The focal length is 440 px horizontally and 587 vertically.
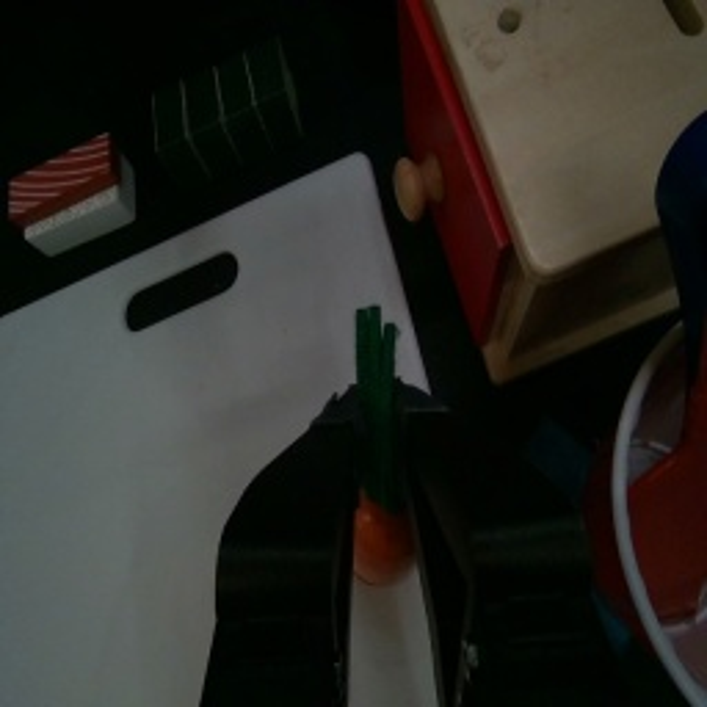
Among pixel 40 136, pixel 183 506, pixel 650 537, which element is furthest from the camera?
pixel 40 136

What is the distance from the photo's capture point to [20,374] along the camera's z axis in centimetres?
29.3

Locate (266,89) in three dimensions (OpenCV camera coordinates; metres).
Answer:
(-0.057, -0.124, 0.274)

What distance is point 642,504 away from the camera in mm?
134

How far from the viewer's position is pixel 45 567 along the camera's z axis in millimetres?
255

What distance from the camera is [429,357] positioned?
25.2 centimetres

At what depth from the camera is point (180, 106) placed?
283 millimetres

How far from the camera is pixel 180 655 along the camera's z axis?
0.231 meters

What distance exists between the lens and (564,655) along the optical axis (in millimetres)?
66

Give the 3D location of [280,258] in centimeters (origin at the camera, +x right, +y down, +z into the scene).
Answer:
(-4.9, -4.5, 28.3)

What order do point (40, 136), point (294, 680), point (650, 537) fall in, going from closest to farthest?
point (294, 680) → point (650, 537) → point (40, 136)

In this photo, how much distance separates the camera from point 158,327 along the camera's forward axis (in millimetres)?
285

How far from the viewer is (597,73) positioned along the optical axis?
0.156 metres

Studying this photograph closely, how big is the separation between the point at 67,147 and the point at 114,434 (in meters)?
0.193

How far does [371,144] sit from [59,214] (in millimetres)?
220

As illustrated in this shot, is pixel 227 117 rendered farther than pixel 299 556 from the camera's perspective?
Yes

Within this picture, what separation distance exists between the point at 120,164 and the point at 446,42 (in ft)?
0.794

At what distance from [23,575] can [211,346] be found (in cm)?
14.9

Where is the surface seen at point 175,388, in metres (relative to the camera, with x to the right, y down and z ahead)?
(-0.113, 0.017, 0.272)

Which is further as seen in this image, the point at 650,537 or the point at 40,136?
the point at 40,136

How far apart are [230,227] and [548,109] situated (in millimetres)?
209

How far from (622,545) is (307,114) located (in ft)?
0.910

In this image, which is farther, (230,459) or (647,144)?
(230,459)
